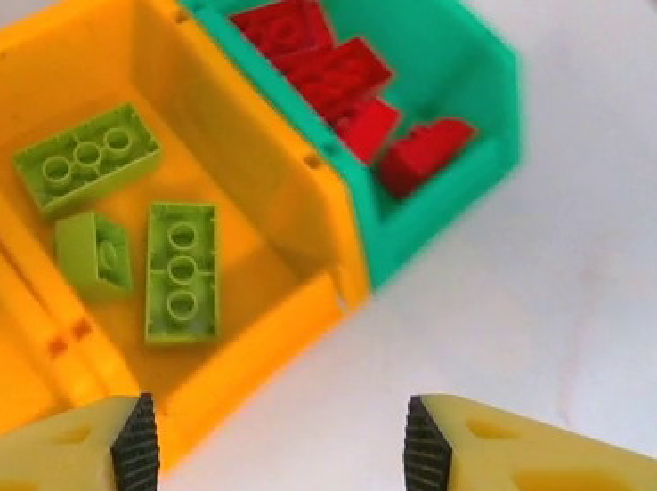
Input: Splitting the photo into two halves along a vertical line through the gripper, is the lime green brick at 91,246 missing from the right or left part?
A. left
B. right
Output: B
Input: Would shifting the gripper slightly leftward, as seen by the camera, bring it nearer to the lime green brick at 91,246?
A. yes
B. no
Output: A
